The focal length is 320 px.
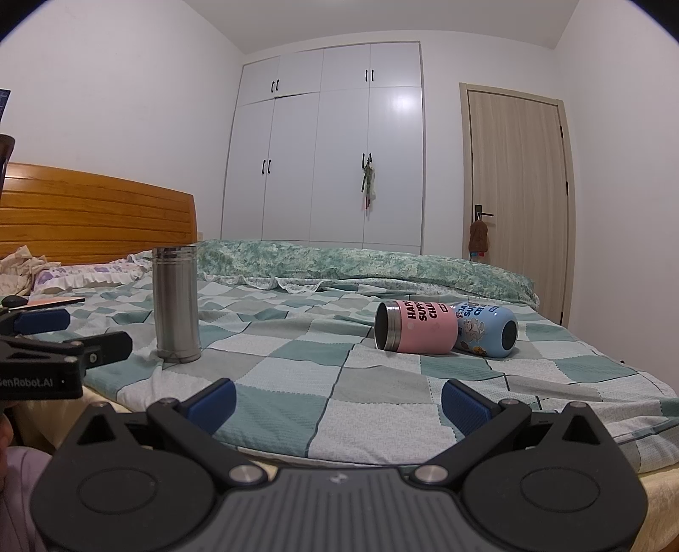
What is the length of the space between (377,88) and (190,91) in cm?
153.9

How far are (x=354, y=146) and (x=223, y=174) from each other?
1234 millimetres

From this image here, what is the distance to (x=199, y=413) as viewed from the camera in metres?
0.100

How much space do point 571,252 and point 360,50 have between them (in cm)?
246.5

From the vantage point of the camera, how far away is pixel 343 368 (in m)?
0.380

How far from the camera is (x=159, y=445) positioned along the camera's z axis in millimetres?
78

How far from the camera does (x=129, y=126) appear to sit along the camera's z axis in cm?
144.6

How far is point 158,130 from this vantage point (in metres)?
1.705

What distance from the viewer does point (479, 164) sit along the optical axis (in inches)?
81.12

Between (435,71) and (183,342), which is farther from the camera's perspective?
(435,71)

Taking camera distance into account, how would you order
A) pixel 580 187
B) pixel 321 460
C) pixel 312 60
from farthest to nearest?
pixel 312 60, pixel 580 187, pixel 321 460

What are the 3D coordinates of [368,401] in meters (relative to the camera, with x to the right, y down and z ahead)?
(0.024, 0.089, 0.285)

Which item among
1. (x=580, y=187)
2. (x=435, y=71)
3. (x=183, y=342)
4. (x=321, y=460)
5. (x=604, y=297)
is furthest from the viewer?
(x=435, y=71)

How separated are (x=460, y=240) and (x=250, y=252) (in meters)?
1.521

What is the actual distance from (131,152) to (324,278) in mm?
1624

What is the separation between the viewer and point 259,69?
2.362 m

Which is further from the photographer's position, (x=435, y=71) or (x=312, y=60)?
(x=312, y=60)

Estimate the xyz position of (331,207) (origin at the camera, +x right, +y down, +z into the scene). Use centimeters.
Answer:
(-8.9, -77.5, 240.1)

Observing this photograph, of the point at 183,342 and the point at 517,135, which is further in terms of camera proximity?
the point at 517,135

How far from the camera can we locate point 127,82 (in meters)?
1.283

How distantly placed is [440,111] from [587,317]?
6.325 feet

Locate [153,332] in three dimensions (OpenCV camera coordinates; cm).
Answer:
(-30.2, 4.3, 43.7)

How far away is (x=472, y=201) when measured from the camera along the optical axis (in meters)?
2.118
